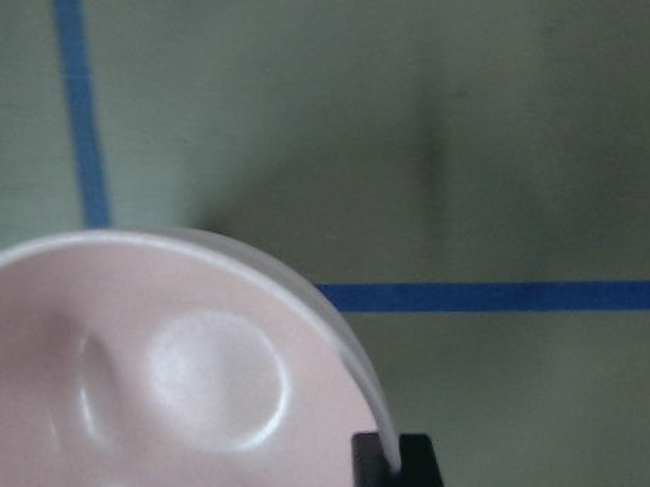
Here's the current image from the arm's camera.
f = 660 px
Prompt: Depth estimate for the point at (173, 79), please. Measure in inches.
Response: 8.2 in

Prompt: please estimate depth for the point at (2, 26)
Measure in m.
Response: 0.212 m

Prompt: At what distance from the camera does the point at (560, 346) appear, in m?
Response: 0.212 m

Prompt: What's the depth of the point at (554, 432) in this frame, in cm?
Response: 21.8 cm

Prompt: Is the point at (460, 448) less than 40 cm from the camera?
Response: yes

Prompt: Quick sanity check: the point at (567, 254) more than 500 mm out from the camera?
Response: no

